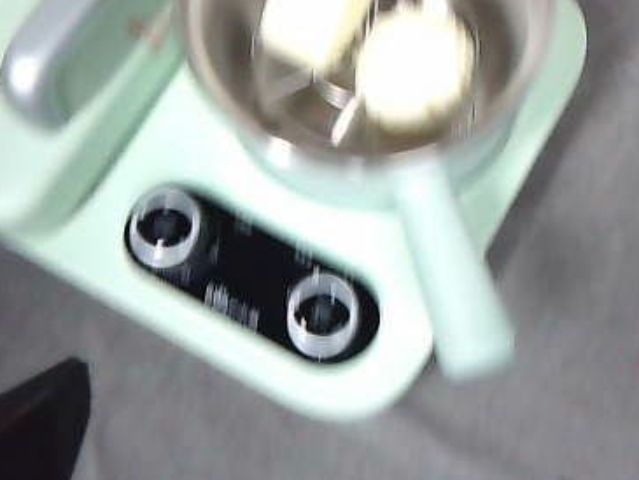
Operator: the pale round blob at (419, 55), width
Robot: 5.0 cm
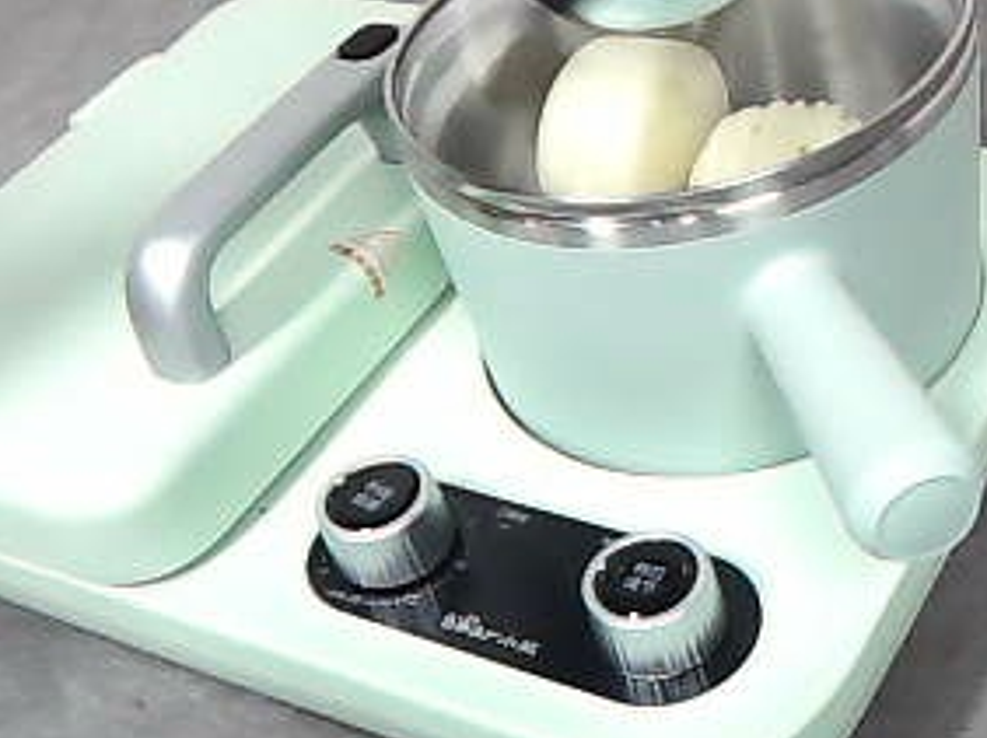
Operator: the knob at (390, 522), width
Robot: 3.3 cm
